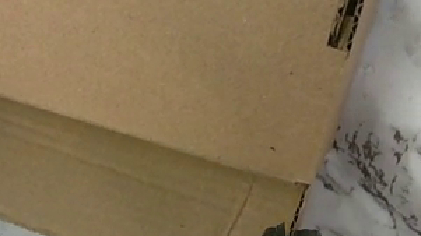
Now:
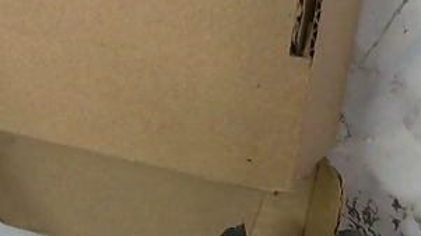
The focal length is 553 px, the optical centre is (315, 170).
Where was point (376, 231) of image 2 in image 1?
[378, 166]
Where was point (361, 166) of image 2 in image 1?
[361, 98]
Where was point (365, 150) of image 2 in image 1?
[366, 80]
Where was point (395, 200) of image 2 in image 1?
[396, 132]
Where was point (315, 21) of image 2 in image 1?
moved
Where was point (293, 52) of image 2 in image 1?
moved
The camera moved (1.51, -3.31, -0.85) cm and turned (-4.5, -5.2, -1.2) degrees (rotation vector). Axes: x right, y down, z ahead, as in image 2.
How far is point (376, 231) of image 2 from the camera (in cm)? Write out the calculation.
Same point in image 1: (378, 166)
Lens distortion: small
With the camera's turn undone = (378, 166) rotated by (4.5, 5.2, 1.2) degrees = (430, 124)
Parallax in y = 124 - 231 = -107 px
Pixels from centre = 124 - 170 = -46 px
Depth = (focal length × move down - pixels from centre × move ahead) / parallax = (553 × (-3.31) - (-46) × (-0.85)) / (-107) = (-1830.43 - 39.1) / (-107) = -1869.53 / (-107) = 17.5 cm
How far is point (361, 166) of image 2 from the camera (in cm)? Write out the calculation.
Same point in image 1: (361, 98)
Lens distortion: small
With the camera's turn undone = (361, 98) rotated by (4.5, 5.2, 1.2) degrees = (415, 54)
Parallax in y = 54 - 166 = -112 px
Pixels from centre = 54 - 170 = -116 px
Depth = (focal length × move down - pixels from centre × move ahead) / parallax = (553 × (-3.31) - (-116) × (-0.85)) / (-112) = (-1830.43 - 98.6) / (-112) = -1929.03 / (-112) = 17.2 cm
